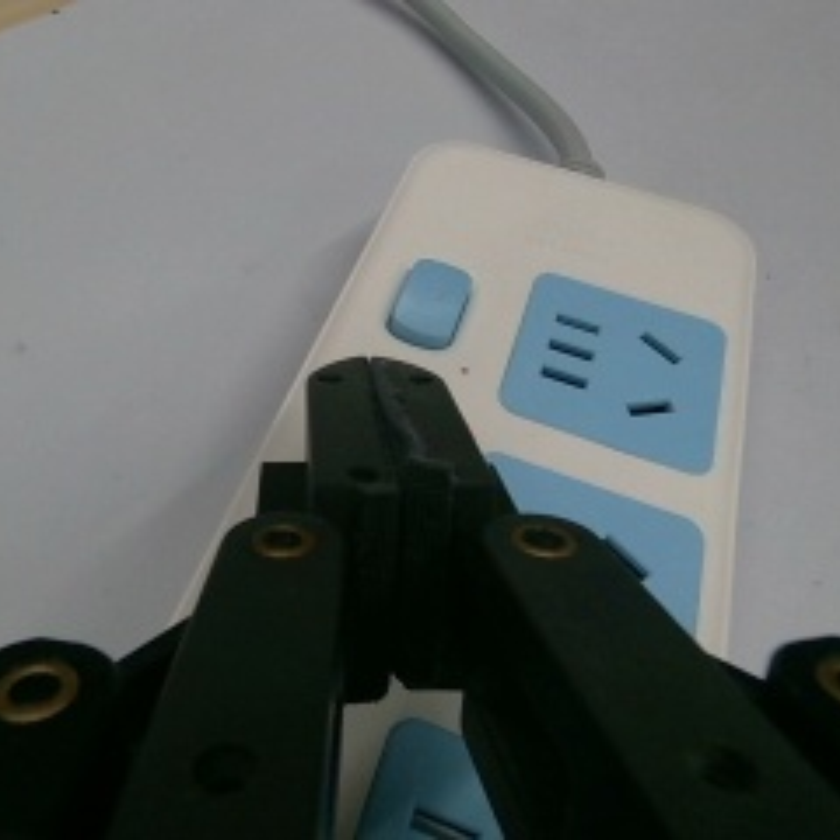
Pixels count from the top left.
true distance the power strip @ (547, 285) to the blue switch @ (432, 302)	2.3cm.
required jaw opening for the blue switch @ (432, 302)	1.1cm.
